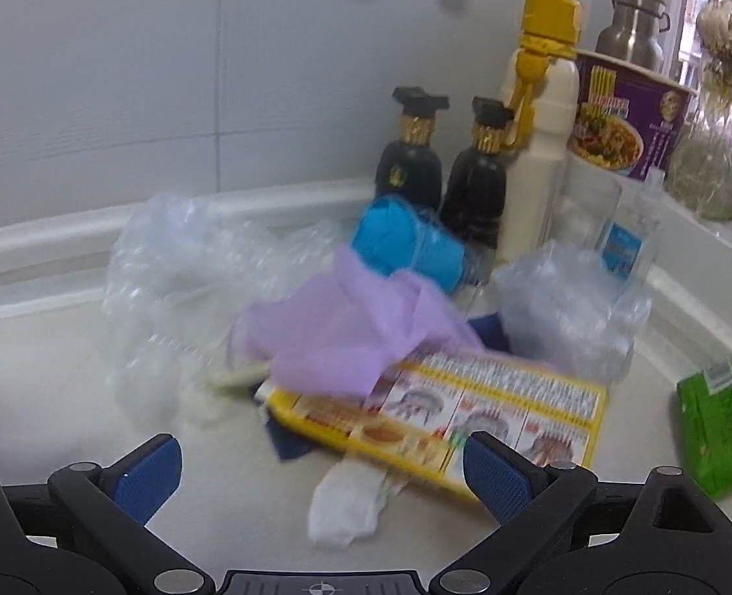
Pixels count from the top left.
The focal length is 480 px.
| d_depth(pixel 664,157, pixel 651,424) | 8.8 cm |
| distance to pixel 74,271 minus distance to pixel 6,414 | 9.7 cm |
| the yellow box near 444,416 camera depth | 21.8 cm |
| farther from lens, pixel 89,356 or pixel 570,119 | pixel 570,119 |
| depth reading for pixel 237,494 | 21.7 cm |
